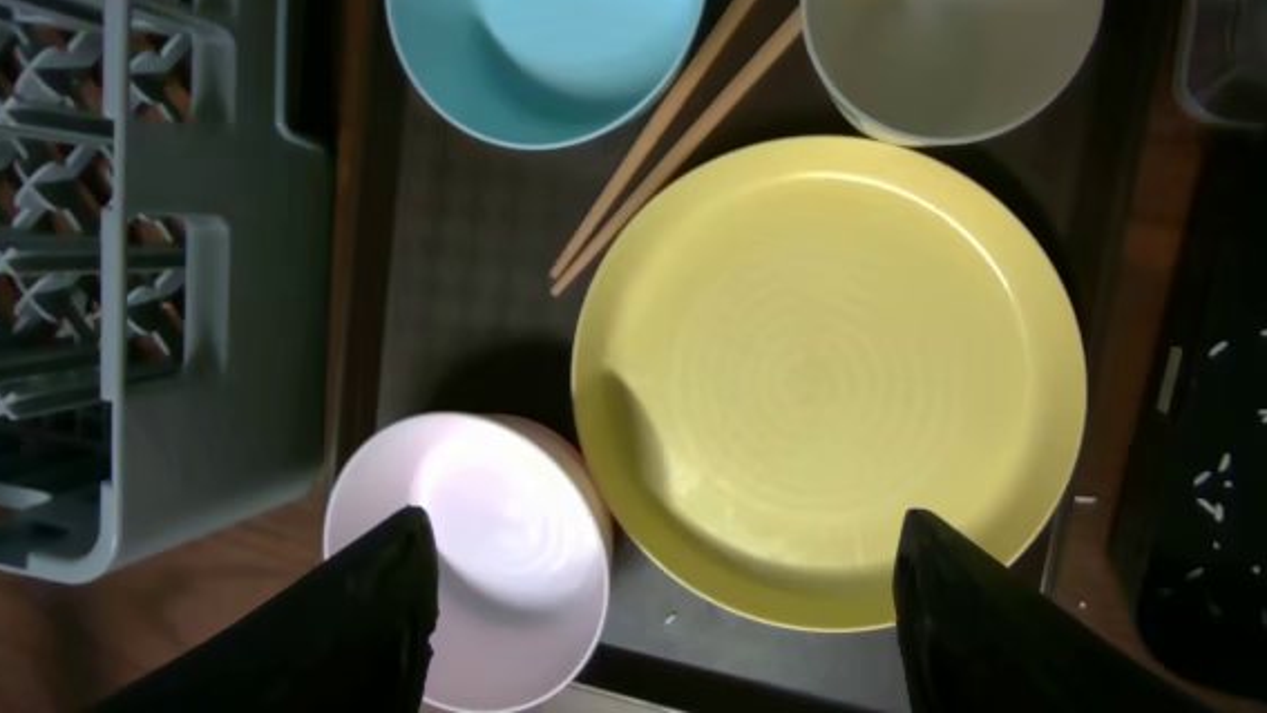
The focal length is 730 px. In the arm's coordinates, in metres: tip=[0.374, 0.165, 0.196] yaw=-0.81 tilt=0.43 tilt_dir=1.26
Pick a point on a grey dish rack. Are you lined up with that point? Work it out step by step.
Grey dish rack: pixel (139, 184)
Going straight down, the gripper lands at: (766, 371)
Gap right in the picture ≈ -0.203 m
Gap up in the picture ≈ 0.068 m
Picture right, in the arm's axes = (cos(yaw), sin(yaw)) = (cos(-0.81), sin(-0.81)) = (0.689, -0.724)
Picture up, in the arm's axes = (-sin(yaw), cos(yaw)) = (0.724, 0.689)
Move = gap right * picture right + gap up * picture up = -0.203 * (0.689, -0.724) + 0.068 * (0.724, 0.689) = (-0.091, 0.194) m
Goal = tip + move = (0.374, 0.165) + (-0.091, 0.194) = (0.283, 0.359) m
Distance to move = sqrt((-0.091)^2 + 0.194^2) = 0.214 m
Lined up (within 0.02 m)? 0.214 >= 0.02, so no
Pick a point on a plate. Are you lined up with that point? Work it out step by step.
Plate: pixel (830, 358)
Going straight down, the gripper lands at: (766, 371)
Gap right in the picture ≈ 0.025 m
Gap up in the picture ≈ 0.006 m
Picture right, in the arm's axes = (cos(yaw), sin(yaw)) = (cos(-0.81), sin(-0.81)) = (0.689, -0.724)
Picture up, in the arm's axes = (-sin(yaw), cos(yaw)) = (0.724, 0.689)
Move = gap right * picture right + gap up * picture up = 0.025 * (0.689, -0.724) + 0.006 * (0.724, 0.689) = (0.022, -0.014) m
Goal = tip + move = (0.374, 0.165) + (0.022, -0.014) = (0.396, 0.151) m
Distance to move = sqrt(0.022^2 + (-0.014)^2) = 0.026 m
Lined up (within 0.02 m)? 0.026 >= 0.02, so no
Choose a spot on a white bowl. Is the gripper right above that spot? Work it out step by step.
White bowl: pixel (492, 474)
Going straight down, the gripper lands at: (766, 371)
Gap right in the picture ≈ -0.118 m
Gap up in the picture ≈ -0.050 m
Picture right, in the arm's axes = (cos(yaw), sin(yaw)) = (cos(-0.81), sin(-0.81)) = (0.689, -0.724)
Picture up, in the arm's axes = (-sin(yaw), cos(yaw)) = (0.724, 0.689)
Move = gap right * picture right + gap up * picture up = -0.118 * (0.689, -0.724) + (-0.050) * (0.724, 0.689) = (-0.118, 0.051) m
Goal = tip + move = (0.374, 0.165) + (-0.118, 0.051) = (0.256, 0.216) m
Distance to move = sqrt((-0.118)^2 + 0.051^2) = 0.129 m
Lined up (within 0.02 m)? 0.129 >= 0.02, so no
